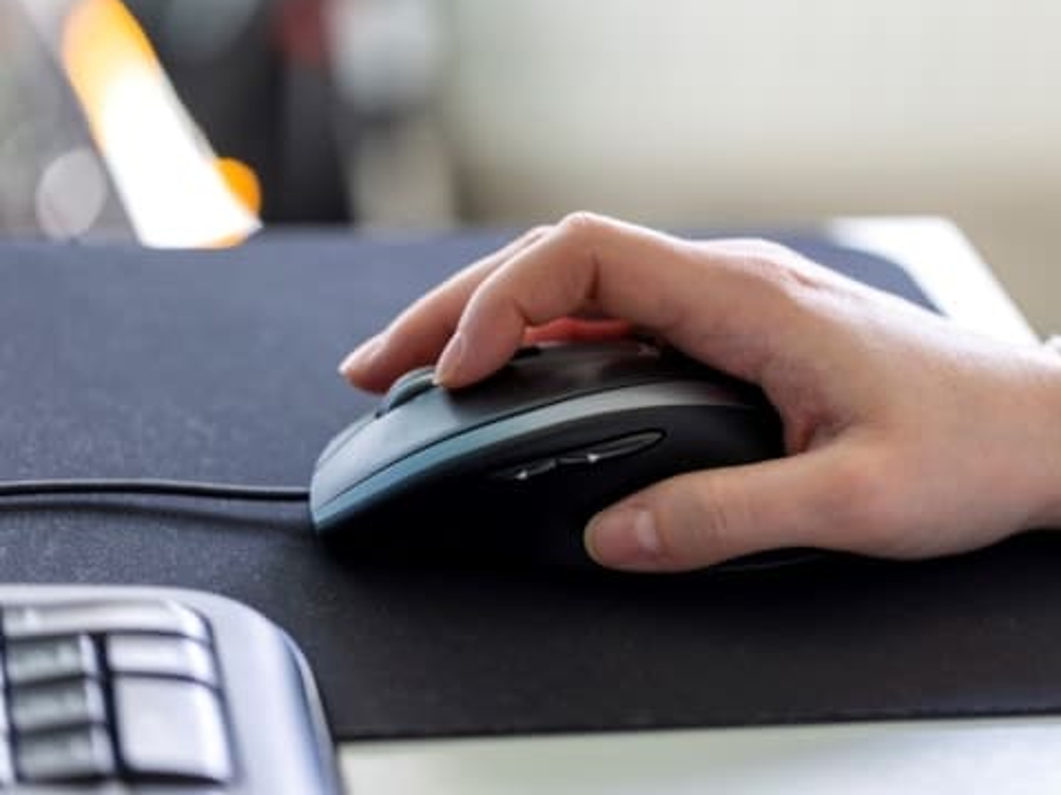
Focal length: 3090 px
**Question:** What does the keyboard key at (x=171, y=729) measure across? Answer in a sentence.
**Answer:** I'd estimate 21mm.

**Question:** Compute the depth of the keyboard key at (x=171, y=729) in camera coordinates. Answer in a sentence.
**Answer:** That's 605mm.

